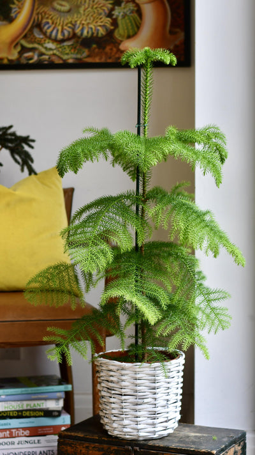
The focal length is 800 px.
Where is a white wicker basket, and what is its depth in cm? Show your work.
Pixel: (139, 397)
Edge pixels: (99, 392), (180, 401)
Apparent span = √((180 − 99)² + (401 − 392)²) = 81 px
Physical span ≈ 20.0 cm
Depth = focal length × physical span ÷ apparent span = 800 × 20.0 ÷ 81 = 197.5 cm
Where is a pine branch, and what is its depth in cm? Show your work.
Pixel: (189, 223)
Edge pixels: (148, 192), (244, 262)
Apparent span = √((244 − 148)² + (262 − 192)²) = 119 px
Physical span ≈ 28.9 cm
Depth = focal length × physical span ÷ apparent span = 800 × 28.9 ÷ 119 = 194.3 cm
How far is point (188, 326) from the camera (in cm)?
202.7
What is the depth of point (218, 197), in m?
2.502
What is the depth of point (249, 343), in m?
2.487
